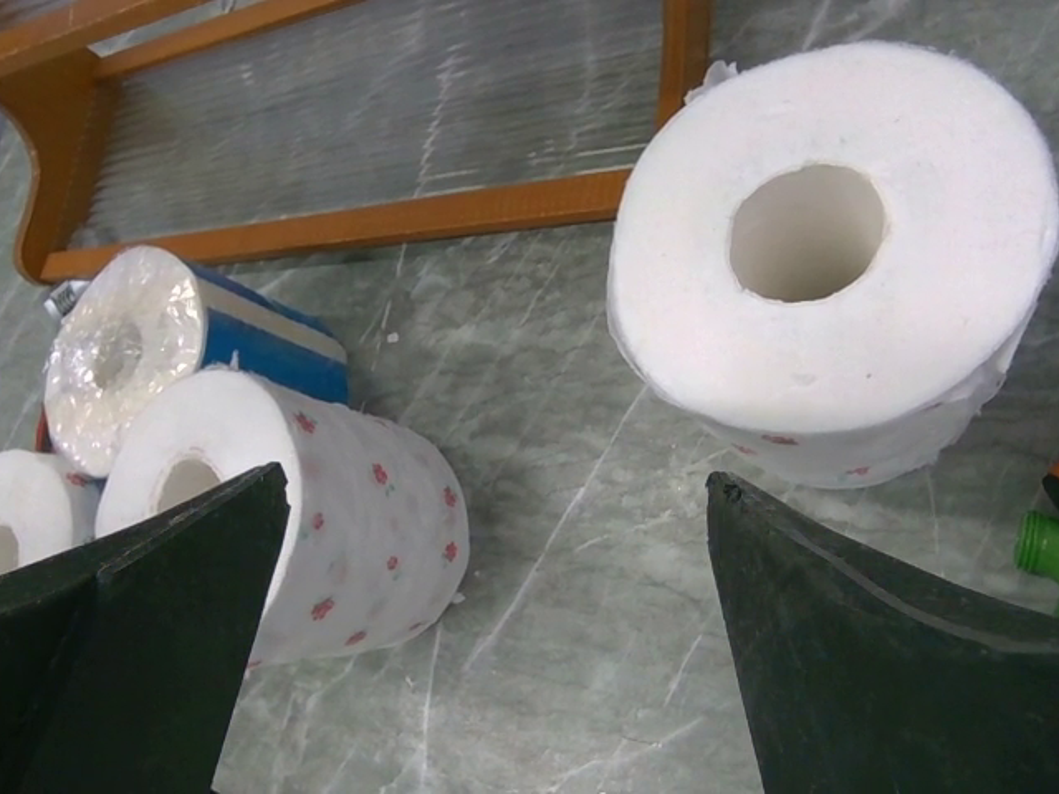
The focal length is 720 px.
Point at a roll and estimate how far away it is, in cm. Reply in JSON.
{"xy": [838, 232], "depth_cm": 20.3}
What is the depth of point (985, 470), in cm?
25.4
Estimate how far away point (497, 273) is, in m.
0.370
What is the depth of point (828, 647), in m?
0.088
